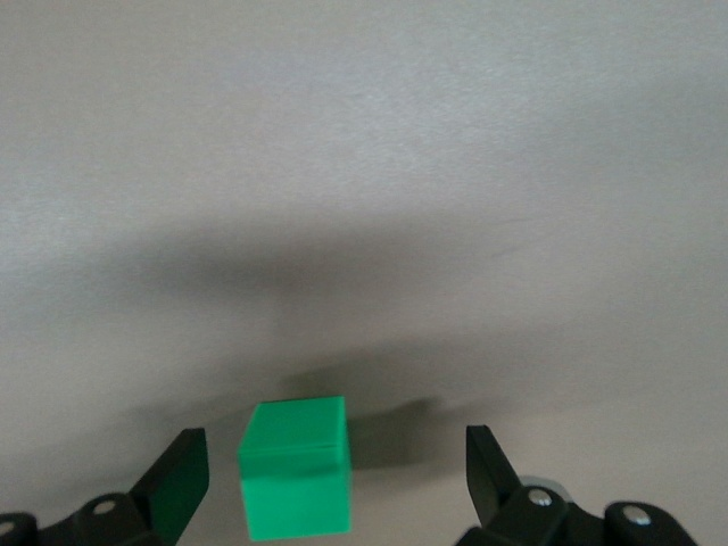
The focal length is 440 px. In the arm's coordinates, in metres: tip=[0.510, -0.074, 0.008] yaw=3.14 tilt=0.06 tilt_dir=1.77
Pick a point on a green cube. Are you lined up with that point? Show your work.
Green cube: at (294, 461)
Going straight down, the gripper lands at: (337, 435)
Gap right in the image ≈ -0.014 m
Gap up in the image ≈ 0.003 m
Image right, in the arm's axes = (cos(yaw), sin(yaw)) = (cos(3.14), sin(3.14)) = (-1.000, 0.002)
Image up, in the arm's axes = (-sin(yaw), cos(yaw)) = (-0.002, -1.000)
Move = gap right · image right + gap up · image up = -0.014 · (-1.000, 0.002) + 0.003 · (-0.002, -1.000) = (0.014, -0.003) m
New position = tip + move = (0.510, -0.074) + (0.014, -0.003) = (0.524, -0.077) m
Distance to move = √(0.014² + (-0.003)²) = 0.014 m
Lined up (within 0.02 m)? 0.014 < 0.02, so yes
